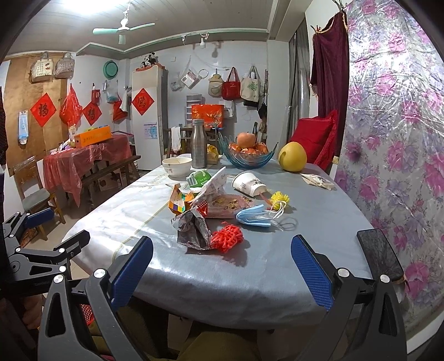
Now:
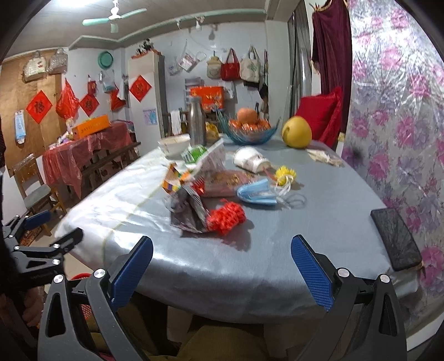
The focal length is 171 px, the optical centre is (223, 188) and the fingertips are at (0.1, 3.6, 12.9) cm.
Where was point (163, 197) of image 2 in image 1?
[171, 217]
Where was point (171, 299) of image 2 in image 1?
[174, 306]
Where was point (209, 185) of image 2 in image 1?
[210, 207]
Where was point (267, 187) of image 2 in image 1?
[263, 211]
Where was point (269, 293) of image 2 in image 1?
[262, 302]
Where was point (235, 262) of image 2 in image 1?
[233, 276]
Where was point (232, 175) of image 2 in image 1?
[232, 199]
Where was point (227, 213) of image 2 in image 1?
[228, 234]
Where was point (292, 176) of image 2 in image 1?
[285, 202]
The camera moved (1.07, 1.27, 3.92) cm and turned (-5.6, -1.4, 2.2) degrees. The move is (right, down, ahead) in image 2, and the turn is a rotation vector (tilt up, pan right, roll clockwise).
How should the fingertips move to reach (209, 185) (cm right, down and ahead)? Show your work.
Same point in image 1: (210, 207)
Lens distortion: small
Without the rotation = (210, 207) rotated by (5.6, 1.4, -2.2) degrees = (215, 191)
Shift in x = 215 - 209 = 6 px, too small to triangulate
Depth ≈ 32.9 cm
Right of the camera = (x - centre x) × depth / focal length = (209 - 223) × 32.9 / 171 = -2.7 cm
Down from the camera = (y - centre y) × depth / focal length = (185 - 188) × 32.9 / 171 = -0.6 cm
Offset = (right, down, depth) - fingertips = (-2.7, -0.6, 32.9) - (0.1, 3.6, 12.9) = (-2.8, -4.2, 20.0) cm
Between the fingers? no
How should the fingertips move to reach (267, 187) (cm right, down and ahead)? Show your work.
Same point in image 1: (263, 211)
Lens distortion: small
Without the rotation = (263, 211) rotated by (5.6, 1.4, -2.2) degrees = (268, 193)
Shift in y = 193 - 187 = 6 px, too small to triangulate
Depth ≈ 30.2 cm
Right of the camera ≈ 8.1 cm
Down from the camera ≈ -0.1 cm
Offset = (right, down, depth) - fingertips = (8.1, -0.1, 30.2) - (0.1, 3.6, 12.9) = (8.0, -3.7, 17.3) cm
Between the fingers? no
